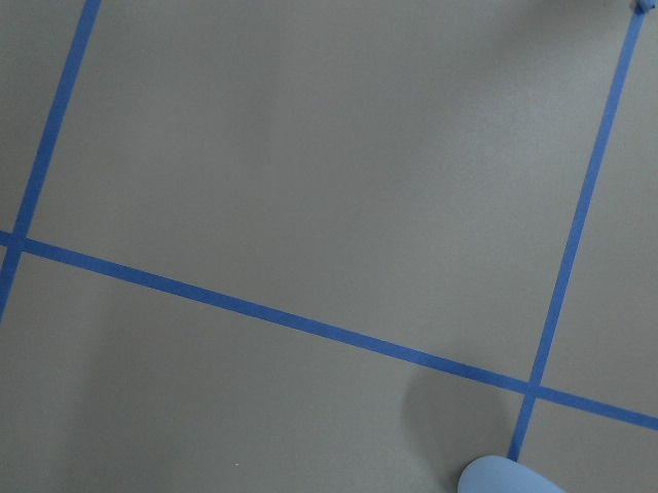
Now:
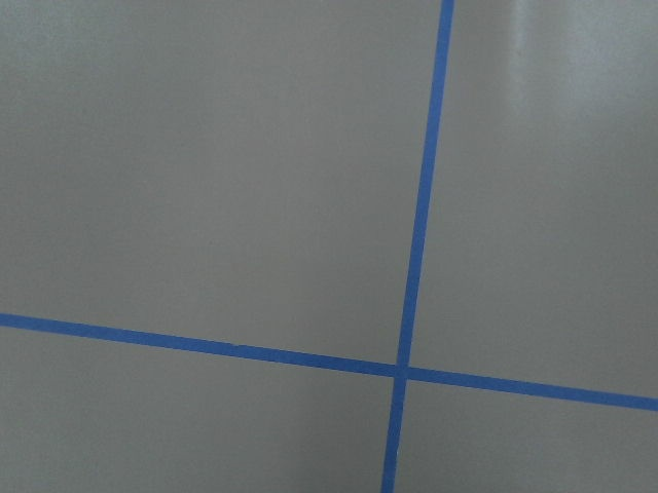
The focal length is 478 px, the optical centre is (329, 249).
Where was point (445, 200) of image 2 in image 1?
[100, 59]
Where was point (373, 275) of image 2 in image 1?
[1, 128]
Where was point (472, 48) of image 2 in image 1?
out of view
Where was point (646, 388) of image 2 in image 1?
[294, 305]
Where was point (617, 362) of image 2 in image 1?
[267, 271]
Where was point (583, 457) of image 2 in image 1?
[211, 368]
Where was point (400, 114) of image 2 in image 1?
out of view
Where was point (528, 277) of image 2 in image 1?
[183, 163]
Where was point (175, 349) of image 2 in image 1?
out of view
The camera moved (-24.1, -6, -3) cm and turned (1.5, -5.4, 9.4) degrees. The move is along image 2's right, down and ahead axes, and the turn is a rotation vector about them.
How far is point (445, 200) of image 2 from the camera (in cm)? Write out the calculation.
Same point in image 1: (100, 59)
Lens distortion: small
With the camera's turn undone = (100, 59) rotated by (-1.5, 5.4, -9.4) degrees = (130, 115)
Disparity in x = 130 - 445 = -315 px
Pixels from centre = 130 - 329 = -199 px
Depth = (focal length · move right - pixels from centre · move ahead) / disparity = (478 · (-24.1) - (-199) · (-3)) / (-315) = (-11519.8 - 597) / (-315) = -12116.8 / (-315) = 38.5 cm
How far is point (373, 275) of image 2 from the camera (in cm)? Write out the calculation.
Same point in image 1: (1, 128)
Lens distortion: small
With the camera's turn undone = (1, 128) rotated by (-1.5, 5.4, -9.4) degrees = (52, 196)
Disparity in x = 52 - 373 = -321 px
Pixels from centre = 52 - 329 = -277 px
Depth = (focal length · move right - pixels from centre · move ahead) / disparity = (478 · (-24.1) - (-277) · (-3)) / (-321) = (-11519.8 - 831) / (-321) = -12350.8 / (-321) = 38.5 cm
